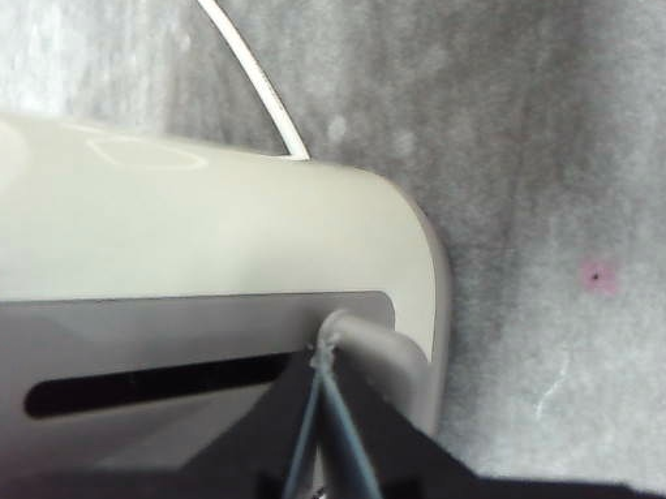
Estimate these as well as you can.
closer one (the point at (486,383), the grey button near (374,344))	grey button near (374,344)
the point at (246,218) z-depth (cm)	13.5
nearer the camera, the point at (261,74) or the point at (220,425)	point at (220,425)
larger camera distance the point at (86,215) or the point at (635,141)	point at (635,141)
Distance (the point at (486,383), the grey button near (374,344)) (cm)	6.9
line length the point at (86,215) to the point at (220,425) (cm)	5.2
